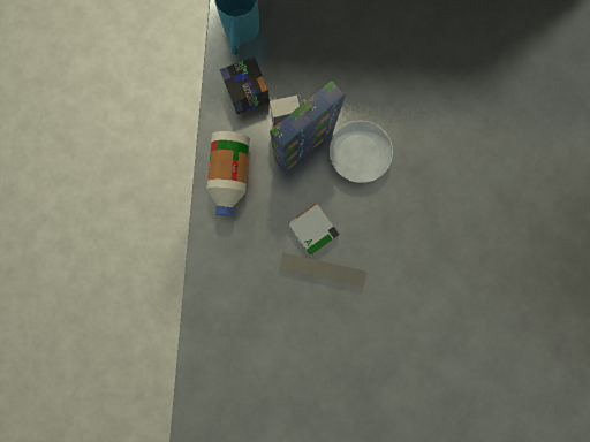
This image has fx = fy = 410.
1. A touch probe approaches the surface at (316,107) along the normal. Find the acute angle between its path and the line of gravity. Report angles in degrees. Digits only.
1
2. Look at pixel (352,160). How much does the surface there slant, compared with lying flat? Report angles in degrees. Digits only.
0
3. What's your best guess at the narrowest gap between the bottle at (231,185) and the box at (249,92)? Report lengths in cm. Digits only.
5.3
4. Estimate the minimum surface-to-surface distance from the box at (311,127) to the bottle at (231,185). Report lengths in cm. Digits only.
4.3
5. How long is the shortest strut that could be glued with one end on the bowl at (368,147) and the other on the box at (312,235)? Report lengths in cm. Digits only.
6.4
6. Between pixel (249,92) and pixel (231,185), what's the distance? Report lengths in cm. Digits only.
16.5
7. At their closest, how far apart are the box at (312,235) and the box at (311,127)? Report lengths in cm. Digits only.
7.9
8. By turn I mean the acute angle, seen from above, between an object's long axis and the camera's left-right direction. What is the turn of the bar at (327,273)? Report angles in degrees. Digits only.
13
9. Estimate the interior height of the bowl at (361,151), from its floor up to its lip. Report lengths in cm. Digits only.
2.3
